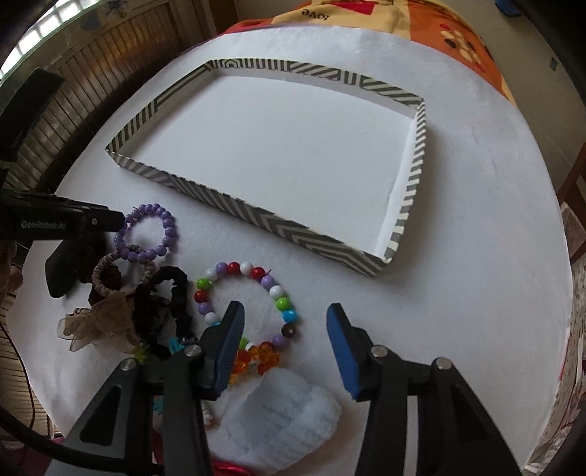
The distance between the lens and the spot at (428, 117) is 8.4 inches.
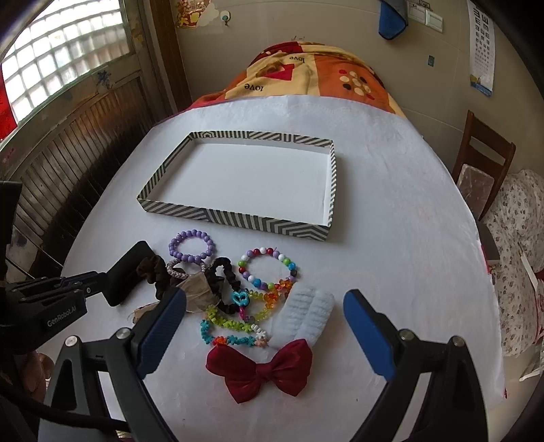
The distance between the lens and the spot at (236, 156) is 16.4 inches.
